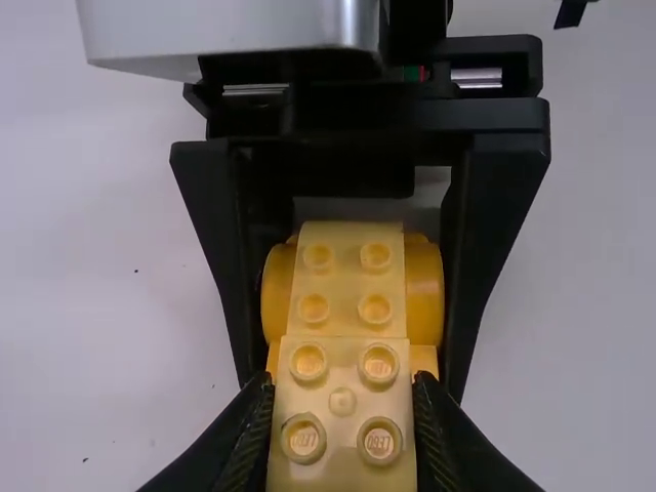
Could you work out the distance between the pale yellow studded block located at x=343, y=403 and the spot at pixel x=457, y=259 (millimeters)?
46 millimeters.
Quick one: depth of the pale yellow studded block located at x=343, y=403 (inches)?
3.4 inches.
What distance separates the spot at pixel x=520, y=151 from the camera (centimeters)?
9.3 centimeters.
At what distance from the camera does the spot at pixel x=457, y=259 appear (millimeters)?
104 millimeters.
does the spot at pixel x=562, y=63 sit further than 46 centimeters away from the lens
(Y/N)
N.
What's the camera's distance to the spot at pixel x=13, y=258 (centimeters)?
17.9 centimeters.
